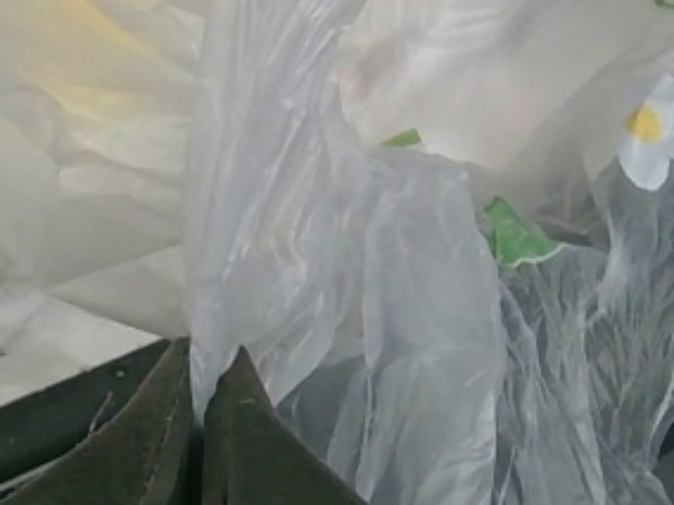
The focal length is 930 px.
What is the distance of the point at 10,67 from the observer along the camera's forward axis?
0.963 feet

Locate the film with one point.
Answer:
(433,141)

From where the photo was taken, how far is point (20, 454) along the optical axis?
0.31 m

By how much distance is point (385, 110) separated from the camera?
0.36 metres

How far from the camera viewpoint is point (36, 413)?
308 millimetres

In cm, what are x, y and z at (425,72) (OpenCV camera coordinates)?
(3.3, -6.9, 35.9)

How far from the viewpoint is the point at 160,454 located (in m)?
0.09

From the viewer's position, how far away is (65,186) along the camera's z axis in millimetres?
301

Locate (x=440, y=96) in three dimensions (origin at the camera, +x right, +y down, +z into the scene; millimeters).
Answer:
(38, -59, 358)

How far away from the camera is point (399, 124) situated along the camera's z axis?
35.6 centimetres

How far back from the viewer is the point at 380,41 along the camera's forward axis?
1.158ft
